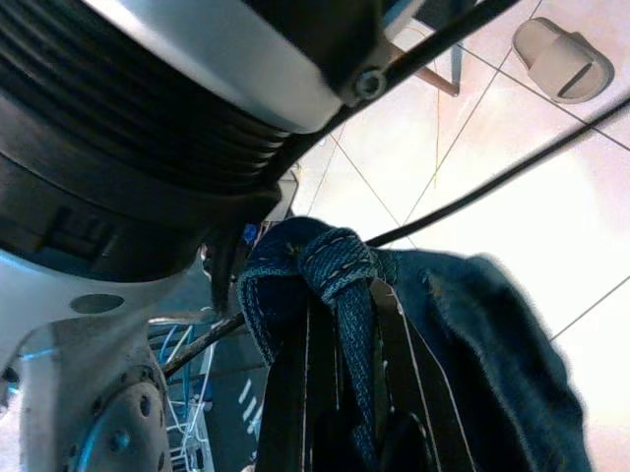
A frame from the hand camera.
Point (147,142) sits 0.09 metres from the camera.
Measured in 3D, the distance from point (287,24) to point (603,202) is 0.91 metres.
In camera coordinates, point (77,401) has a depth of 0.14 metres.
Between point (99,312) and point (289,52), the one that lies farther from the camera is point (99,312).
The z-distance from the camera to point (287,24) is 0.08 metres.
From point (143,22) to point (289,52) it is 0.03 metres.
